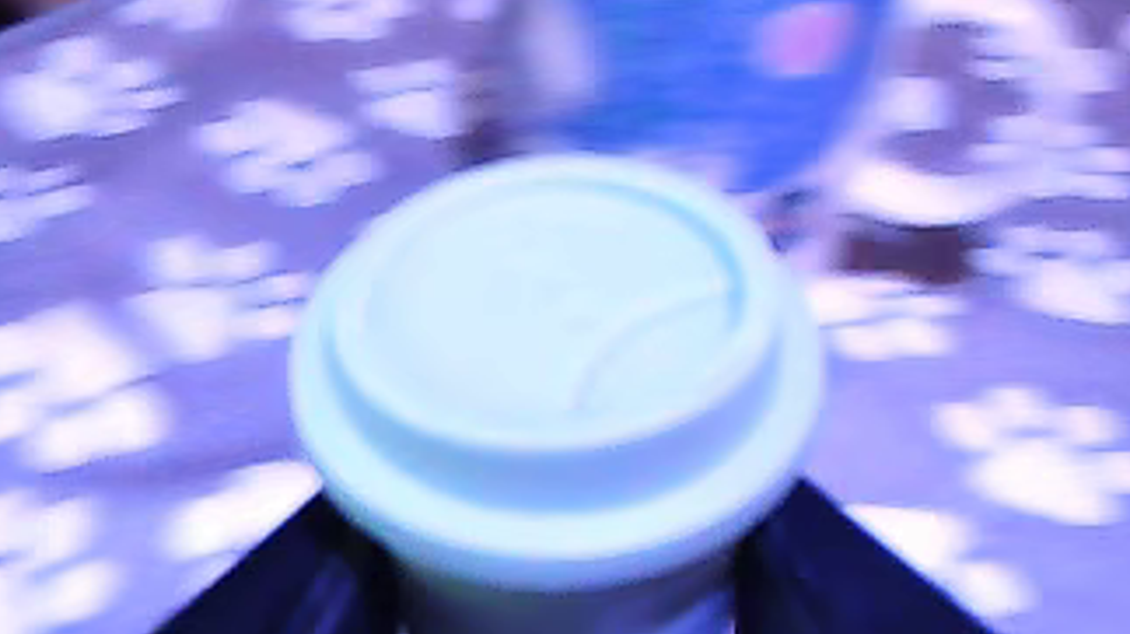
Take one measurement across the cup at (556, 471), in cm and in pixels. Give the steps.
Physical size ≈ 3.2 cm
Endpoints: (390, 549), (822, 348)
Size in pixels = √((822 - 390)² + (549 - 348)²) = 476 px
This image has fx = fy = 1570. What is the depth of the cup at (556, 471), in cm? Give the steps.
Distance = focal length × physical size / size in pixels = 1570 × 3.2 / 476 = 10.6 cm
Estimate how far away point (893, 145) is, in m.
0.352
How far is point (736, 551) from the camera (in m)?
0.112
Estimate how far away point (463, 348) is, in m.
0.103
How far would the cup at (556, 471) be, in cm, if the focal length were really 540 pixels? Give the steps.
Distance = focal length × physical size / size in pixels = 540 × 3.2 / 476 = 3.6 cm
